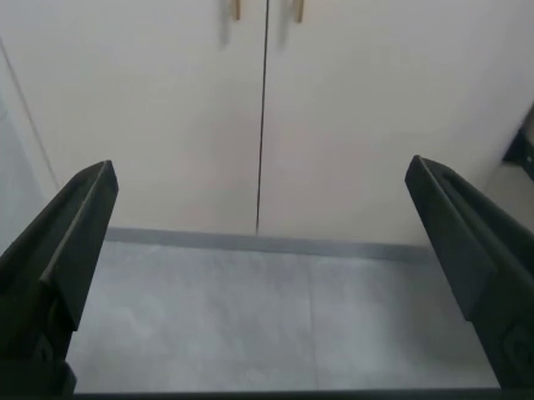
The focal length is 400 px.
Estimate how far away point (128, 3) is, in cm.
53.9
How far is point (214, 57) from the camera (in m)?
0.585
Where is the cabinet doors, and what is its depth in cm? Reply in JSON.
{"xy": [151, 100], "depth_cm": 64.4}
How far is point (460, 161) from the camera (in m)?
0.675
